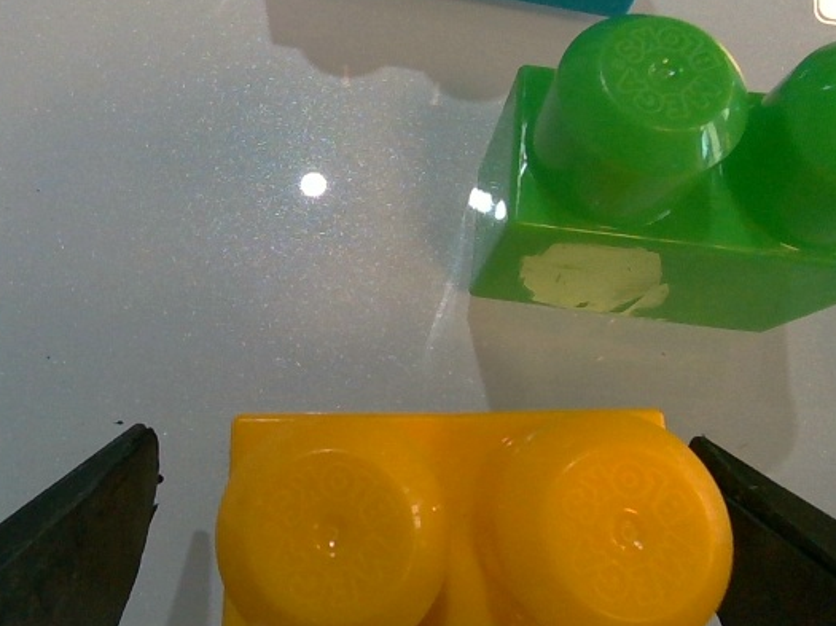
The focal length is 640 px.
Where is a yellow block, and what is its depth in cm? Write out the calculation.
Position in the image: (375, 532)
Endpoints: (217, 535), (729, 533)
Size in pixels = sqrt((729 - 217)^2 + (535 - 533)^2) = 512 px
Real size: about 5.5 cm
Distance = focal length * real size / size in pixels = 640 * 5.5 / 512 = 6.9 cm
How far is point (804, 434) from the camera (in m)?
0.130
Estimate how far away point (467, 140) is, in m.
0.150
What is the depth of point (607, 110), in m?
0.085
